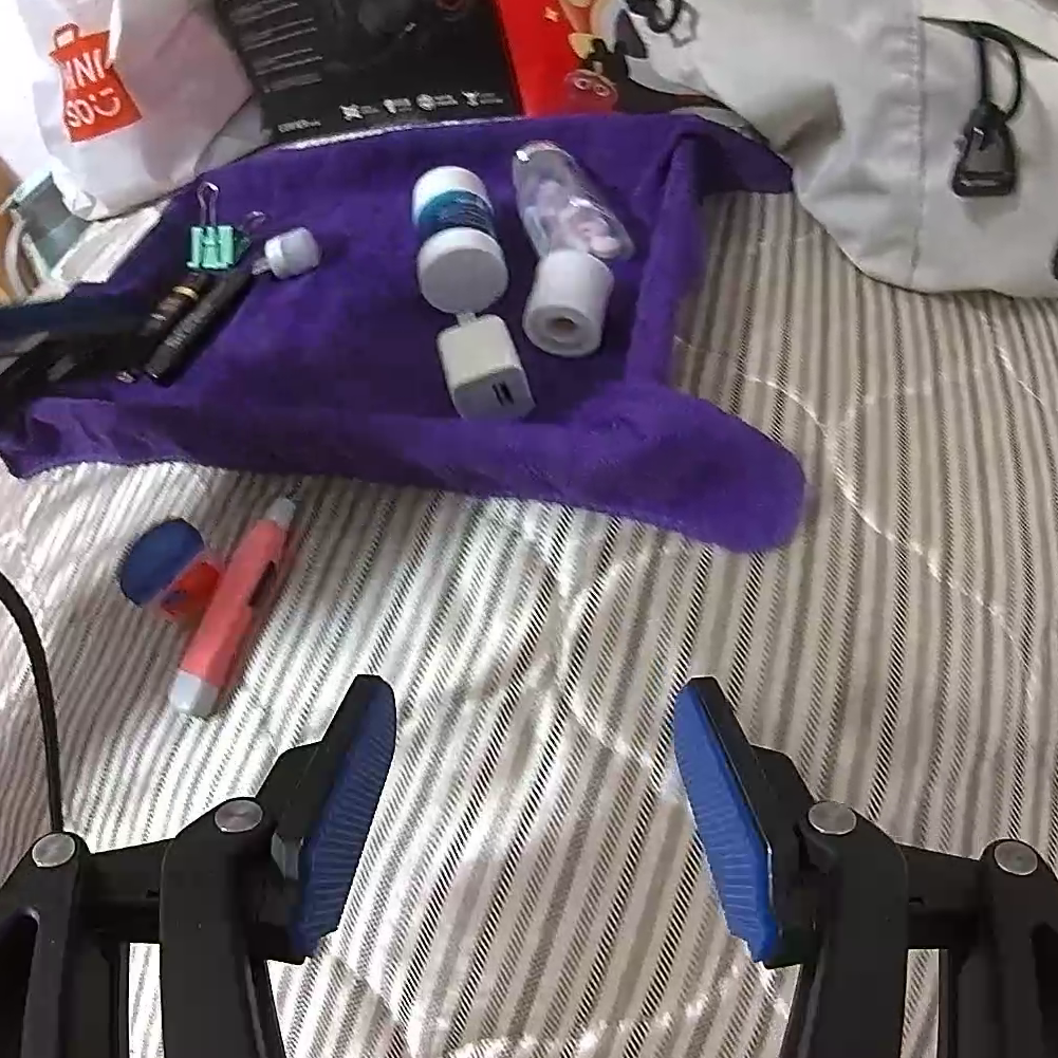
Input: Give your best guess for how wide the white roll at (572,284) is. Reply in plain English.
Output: In reality, the white roll at (572,284) is 0.028 m wide.
